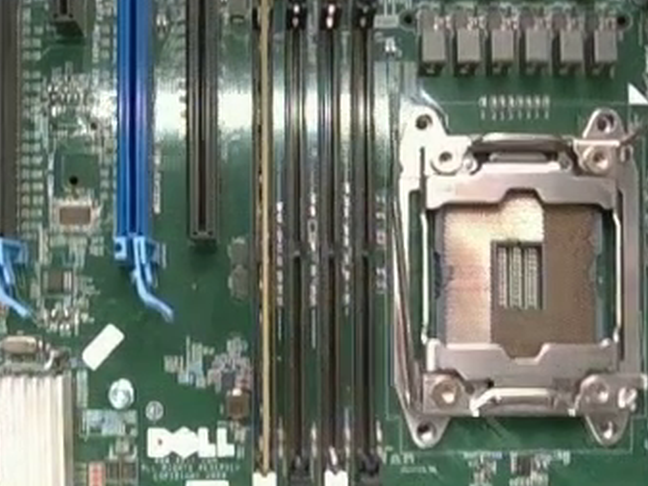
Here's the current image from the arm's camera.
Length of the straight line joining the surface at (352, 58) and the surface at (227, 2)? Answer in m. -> 0.042 metres
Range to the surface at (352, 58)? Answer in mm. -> 239 millimetres
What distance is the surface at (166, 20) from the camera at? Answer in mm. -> 239 millimetres
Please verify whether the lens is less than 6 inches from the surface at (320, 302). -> No
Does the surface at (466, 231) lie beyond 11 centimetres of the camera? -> Yes
